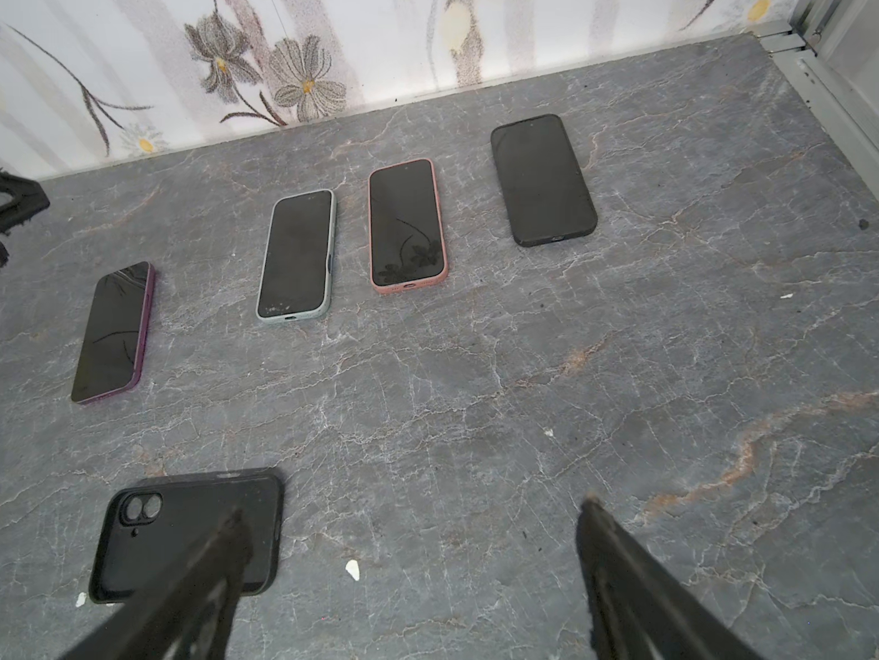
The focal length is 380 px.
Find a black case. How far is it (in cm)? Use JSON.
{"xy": [146, 543], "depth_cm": 29.8}
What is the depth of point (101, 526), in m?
0.314
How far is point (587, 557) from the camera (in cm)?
9.4
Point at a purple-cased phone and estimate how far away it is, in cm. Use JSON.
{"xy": [109, 366], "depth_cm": 38.1}
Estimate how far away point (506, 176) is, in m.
0.382
